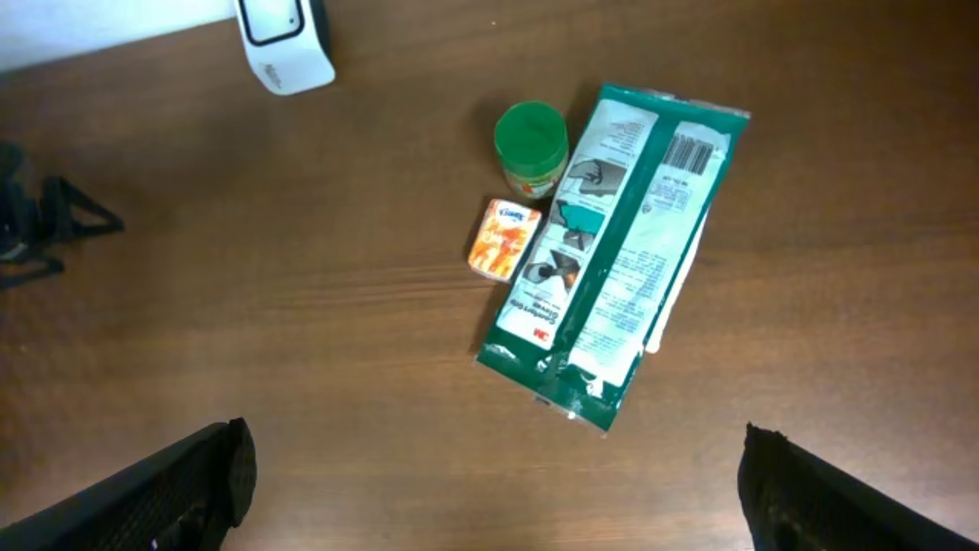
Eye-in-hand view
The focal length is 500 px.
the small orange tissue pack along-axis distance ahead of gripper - 15.9 inches
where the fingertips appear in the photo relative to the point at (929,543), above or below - above
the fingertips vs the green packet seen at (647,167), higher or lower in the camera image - lower
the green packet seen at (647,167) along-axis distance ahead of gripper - 15.0 inches
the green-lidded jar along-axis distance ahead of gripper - 15.5 inches
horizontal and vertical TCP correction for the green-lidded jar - 1.6 inches to the right, 0.1 inches up
